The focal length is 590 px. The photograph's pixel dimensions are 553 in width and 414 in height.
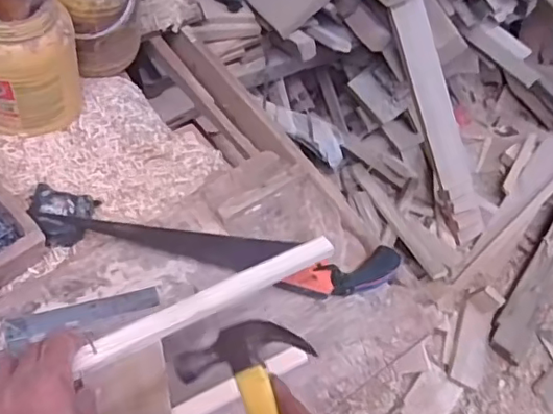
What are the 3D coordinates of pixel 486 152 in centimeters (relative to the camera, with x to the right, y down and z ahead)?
(64.2, -16.7, 186.8)

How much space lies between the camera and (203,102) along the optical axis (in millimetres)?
1058

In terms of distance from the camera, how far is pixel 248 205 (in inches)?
34.23

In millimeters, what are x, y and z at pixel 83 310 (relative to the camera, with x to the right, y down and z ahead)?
(-250, 133, 757)

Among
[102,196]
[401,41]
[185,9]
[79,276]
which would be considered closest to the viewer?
[79,276]

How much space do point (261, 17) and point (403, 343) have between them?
0.865m

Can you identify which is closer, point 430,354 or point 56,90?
point 56,90

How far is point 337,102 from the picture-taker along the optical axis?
5.759ft

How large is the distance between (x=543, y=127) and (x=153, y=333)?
6.109 feet

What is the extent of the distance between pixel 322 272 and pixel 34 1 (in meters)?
0.531

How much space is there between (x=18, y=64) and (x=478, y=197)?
4.364ft

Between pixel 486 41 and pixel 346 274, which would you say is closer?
pixel 346 274

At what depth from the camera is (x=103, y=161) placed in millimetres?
911

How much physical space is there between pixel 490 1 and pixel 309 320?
1.057 m

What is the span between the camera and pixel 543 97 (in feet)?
6.602

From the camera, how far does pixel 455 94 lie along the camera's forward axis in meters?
2.009

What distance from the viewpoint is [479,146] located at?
1891 mm

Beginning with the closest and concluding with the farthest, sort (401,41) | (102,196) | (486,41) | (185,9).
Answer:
1. (102,196)
2. (185,9)
3. (401,41)
4. (486,41)

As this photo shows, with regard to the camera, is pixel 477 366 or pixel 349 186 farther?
pixel 349 186

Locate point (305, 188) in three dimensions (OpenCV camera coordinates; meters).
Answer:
(0.043, -0.029, 0.915)

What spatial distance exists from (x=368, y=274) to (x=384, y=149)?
3.475 ft

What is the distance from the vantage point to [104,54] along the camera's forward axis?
0.961 metres

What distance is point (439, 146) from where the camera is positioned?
157.1cm
